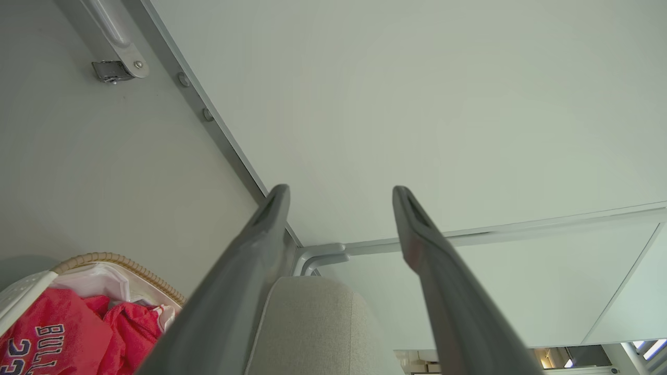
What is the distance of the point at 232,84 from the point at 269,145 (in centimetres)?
17.3

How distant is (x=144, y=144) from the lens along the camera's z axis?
519mm

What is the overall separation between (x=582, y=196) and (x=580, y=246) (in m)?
0.24

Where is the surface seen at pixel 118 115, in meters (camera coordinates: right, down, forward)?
(-0.420, -0.122, 0.475)

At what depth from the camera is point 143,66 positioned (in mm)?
463

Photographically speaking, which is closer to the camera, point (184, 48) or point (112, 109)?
point (112, 109)

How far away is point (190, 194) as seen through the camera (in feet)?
2.00

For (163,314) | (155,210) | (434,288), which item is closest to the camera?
(434,288)

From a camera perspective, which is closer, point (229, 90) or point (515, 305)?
point (229, 90)

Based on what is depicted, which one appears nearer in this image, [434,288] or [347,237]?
[434,288]

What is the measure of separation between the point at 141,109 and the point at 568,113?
0.93 metres

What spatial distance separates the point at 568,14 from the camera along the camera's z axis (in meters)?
0.43

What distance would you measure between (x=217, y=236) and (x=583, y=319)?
1.62m

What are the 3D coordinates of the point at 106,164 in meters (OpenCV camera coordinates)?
(-0.412, -0.025, 0.443)

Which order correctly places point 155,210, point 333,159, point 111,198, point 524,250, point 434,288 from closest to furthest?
1. point 434,288
2. point 111,198
3. point 155,210
4. point 333,159
5. point 524,250

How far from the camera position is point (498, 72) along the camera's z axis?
510 mm

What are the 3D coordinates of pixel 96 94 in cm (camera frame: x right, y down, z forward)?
(-43.6, -15.5, 44.3)

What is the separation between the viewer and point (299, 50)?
1.713 ft

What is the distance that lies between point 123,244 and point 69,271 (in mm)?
206

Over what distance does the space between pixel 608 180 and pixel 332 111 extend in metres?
0.77

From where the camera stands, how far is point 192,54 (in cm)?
55.0

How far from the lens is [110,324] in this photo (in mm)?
306

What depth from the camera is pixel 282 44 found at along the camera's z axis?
0.52 metres
